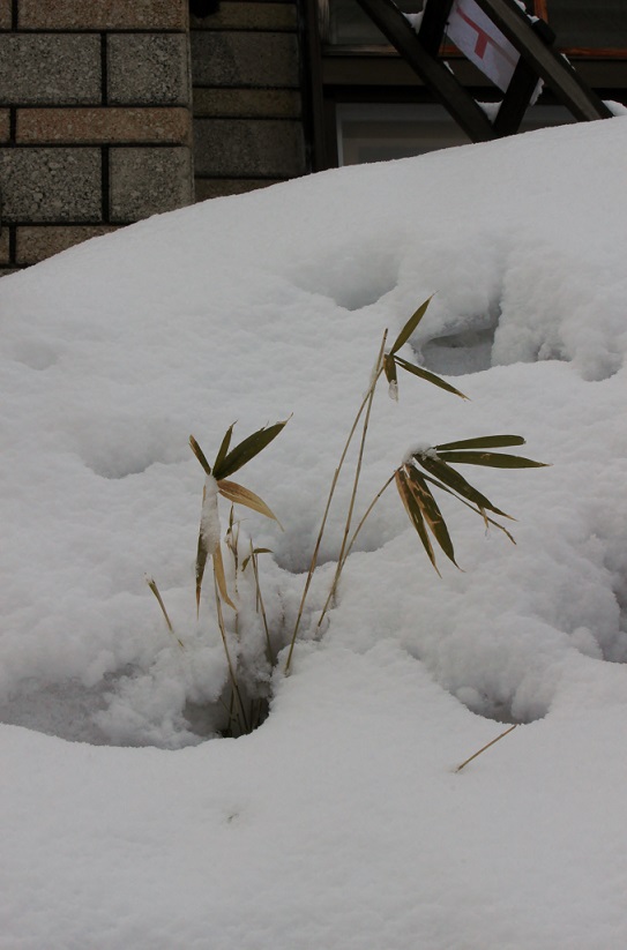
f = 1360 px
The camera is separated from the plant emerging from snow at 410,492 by 5 feet.
